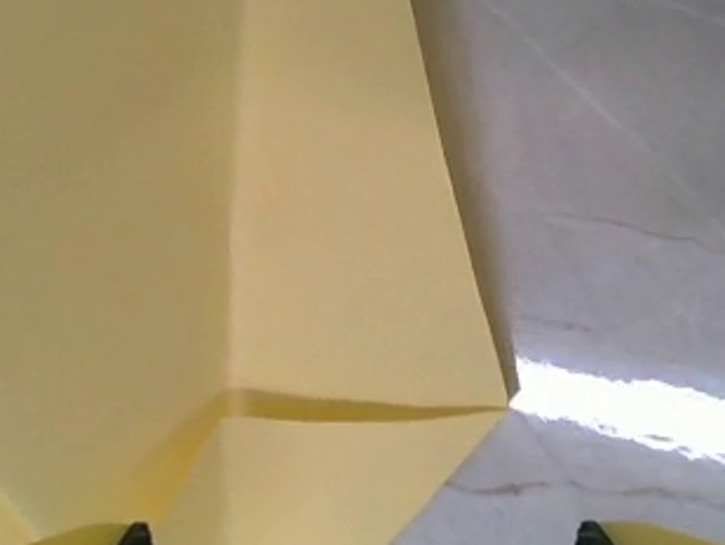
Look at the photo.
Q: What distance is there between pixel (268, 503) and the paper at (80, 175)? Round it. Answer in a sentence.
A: Measured point to point, pixel (268, 503) and the paper at (80, 175) are 3 inches apart.
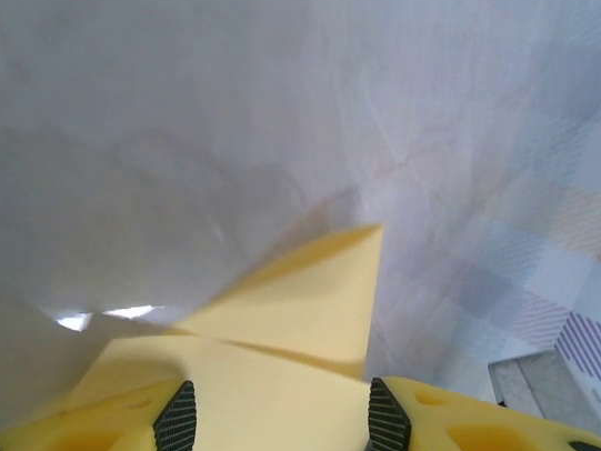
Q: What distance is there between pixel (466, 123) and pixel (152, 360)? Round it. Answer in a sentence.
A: Measured point to point, pixel (466, 123) and pixel (152, 360) are 5 inches apart.
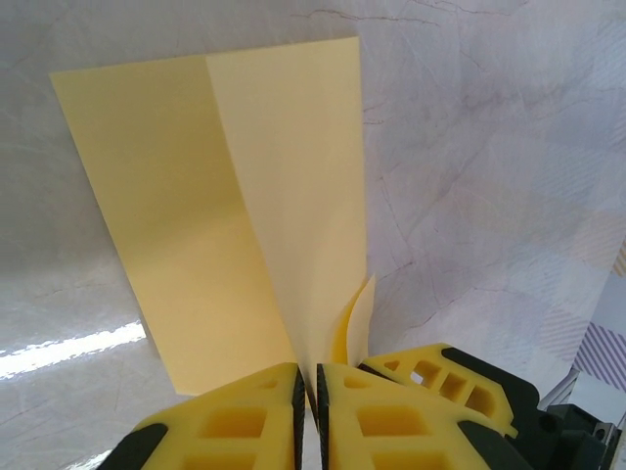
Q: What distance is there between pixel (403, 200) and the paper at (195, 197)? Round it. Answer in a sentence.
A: Measured point to point, pixel (403, 200) and the paper at (195, 197) are 4 inches apart.
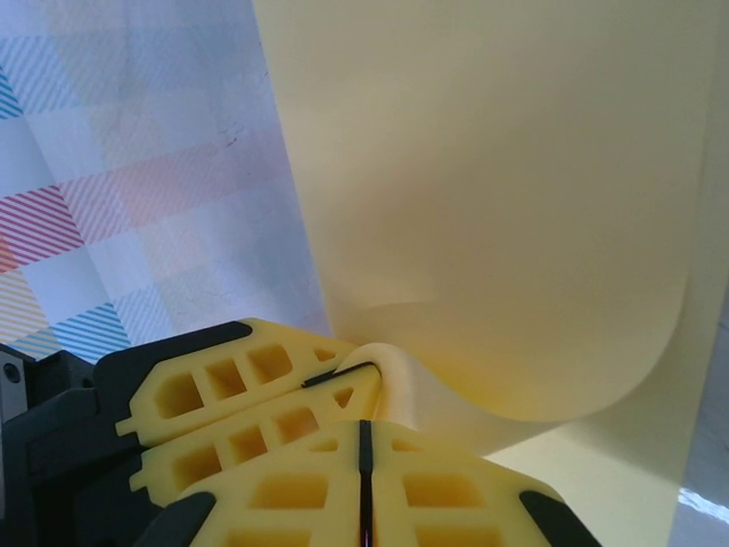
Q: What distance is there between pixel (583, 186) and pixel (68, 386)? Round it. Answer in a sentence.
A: Measured point to point, pixel (583, 186) and pixel (68, 386) are 6 inches apart.
